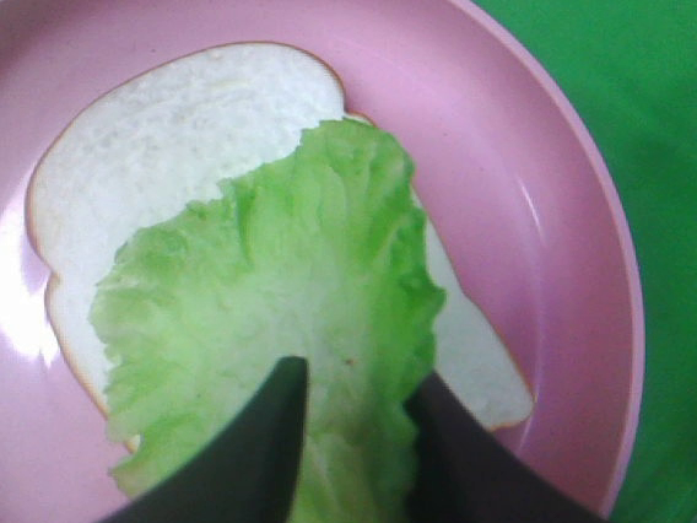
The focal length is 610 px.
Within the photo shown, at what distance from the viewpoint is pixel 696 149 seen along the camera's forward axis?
0.679 feet

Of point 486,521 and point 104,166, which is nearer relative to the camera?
point 486,521

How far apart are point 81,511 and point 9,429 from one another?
2.9 cm

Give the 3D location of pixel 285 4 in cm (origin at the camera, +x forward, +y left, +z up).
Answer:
(17.5, 1.8, 7.4)

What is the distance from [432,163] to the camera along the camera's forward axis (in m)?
0.18

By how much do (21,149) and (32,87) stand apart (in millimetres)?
17

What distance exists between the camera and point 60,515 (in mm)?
165

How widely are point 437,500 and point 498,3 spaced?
16.7cm

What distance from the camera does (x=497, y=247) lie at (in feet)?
0.60

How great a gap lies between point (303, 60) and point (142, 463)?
0.362ft

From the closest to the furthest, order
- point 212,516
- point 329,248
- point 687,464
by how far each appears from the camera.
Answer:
point 212,516, point 329,248, point 687,464

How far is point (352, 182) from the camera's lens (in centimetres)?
11.6

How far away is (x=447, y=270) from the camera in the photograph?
0.545ft

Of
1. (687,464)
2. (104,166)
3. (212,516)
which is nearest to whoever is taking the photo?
(212,516)

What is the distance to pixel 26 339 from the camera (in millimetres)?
166

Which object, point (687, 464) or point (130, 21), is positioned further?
point (687, 464)

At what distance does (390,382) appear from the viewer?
0.10m

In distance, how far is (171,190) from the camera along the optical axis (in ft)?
0.52

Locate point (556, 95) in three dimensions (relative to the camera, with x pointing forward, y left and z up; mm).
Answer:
(164, -56, 45)

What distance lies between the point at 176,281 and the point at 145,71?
71mm

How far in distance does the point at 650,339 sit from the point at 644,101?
0.08 metres

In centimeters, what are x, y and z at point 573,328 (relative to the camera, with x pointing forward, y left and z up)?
(17.6, -6.4, -1.9)

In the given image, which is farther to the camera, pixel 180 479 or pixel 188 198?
pixel 188 198
